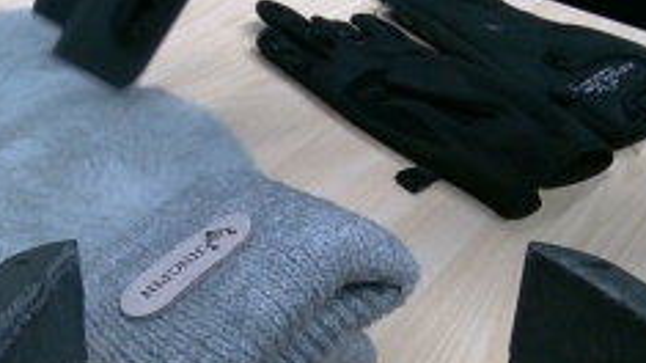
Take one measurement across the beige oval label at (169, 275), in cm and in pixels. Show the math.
Real size ~ 3.9 cm
Edge pixels: (125, 312), (245, 214)
Size in pixels = sqrt((245 - 125)**2 + (312 - 214)**2) = 155 px
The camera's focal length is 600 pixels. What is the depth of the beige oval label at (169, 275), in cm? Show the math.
Depth = focal length * real size / size in pixels = 600 * 3.9 / 155 = 15.1 cm
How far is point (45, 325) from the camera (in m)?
0.081
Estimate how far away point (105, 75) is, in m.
0.171
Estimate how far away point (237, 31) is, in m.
0.384
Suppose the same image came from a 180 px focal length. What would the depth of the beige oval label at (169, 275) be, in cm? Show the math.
Depth = focal length * real size / size in pixels = 180 * 3.9 / 155 = 4.5 cm
